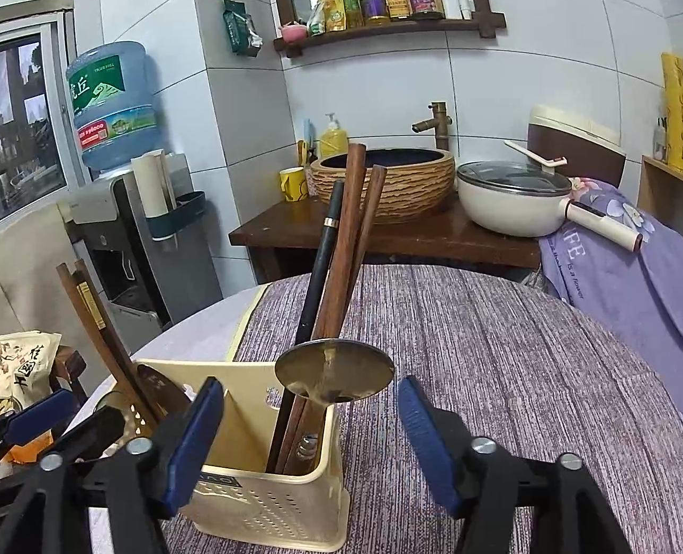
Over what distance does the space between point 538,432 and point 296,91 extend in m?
1.21

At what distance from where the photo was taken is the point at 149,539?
0.04m

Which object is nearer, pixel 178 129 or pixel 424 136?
pixel 178 129

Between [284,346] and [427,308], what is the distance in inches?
8.26

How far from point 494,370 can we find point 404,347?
118mm

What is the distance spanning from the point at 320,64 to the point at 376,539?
1235 millimetres

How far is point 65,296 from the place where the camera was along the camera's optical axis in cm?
79.3

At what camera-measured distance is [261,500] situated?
5.14 inches

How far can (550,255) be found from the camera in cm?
58.1

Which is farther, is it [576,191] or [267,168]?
[267,168]

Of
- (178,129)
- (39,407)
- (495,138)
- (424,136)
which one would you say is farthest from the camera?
(424,136)

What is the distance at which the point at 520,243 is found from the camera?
0.62m

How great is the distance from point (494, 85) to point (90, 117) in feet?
3.89

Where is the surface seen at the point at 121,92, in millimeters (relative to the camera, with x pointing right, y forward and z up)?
(-580, 634, 524)

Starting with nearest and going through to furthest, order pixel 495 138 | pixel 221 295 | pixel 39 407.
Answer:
1. pixel 39 407
2. pixel 495 138
3. pixel 221 295

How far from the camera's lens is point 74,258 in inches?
32.31

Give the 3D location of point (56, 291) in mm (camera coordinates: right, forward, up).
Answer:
(-921, 760, -30)

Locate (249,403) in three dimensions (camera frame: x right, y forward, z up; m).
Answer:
(-0.057, 0.188, -0.079)

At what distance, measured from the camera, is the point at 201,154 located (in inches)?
33.53

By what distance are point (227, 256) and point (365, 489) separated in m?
0.91

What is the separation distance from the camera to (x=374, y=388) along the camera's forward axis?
0.12 m

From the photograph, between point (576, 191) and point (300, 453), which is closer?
point (300, 453)

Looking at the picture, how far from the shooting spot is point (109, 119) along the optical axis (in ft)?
2.11
